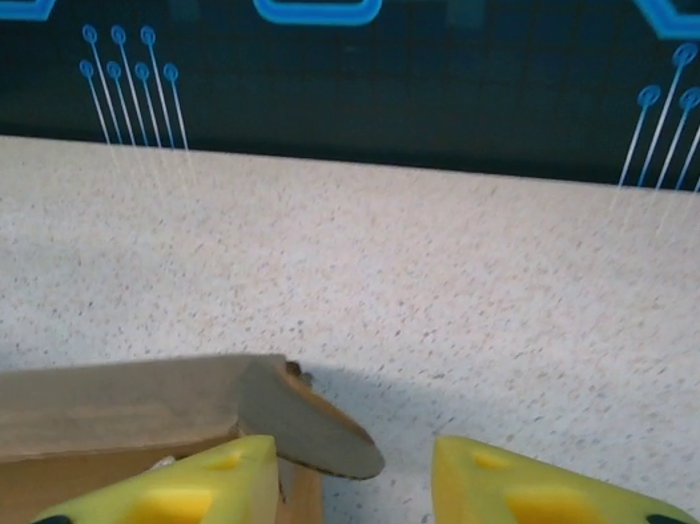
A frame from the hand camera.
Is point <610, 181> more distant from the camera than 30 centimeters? yes
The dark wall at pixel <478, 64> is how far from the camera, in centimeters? roughly 51.4 centimeters
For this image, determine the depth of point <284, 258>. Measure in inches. roughly 17.6 inches
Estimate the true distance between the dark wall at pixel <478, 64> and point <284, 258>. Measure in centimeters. roughly 27.3 centimeters
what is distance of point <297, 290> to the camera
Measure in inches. roughly 16.3 inches
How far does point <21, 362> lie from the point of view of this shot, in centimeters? roughly 36.0 centimeters
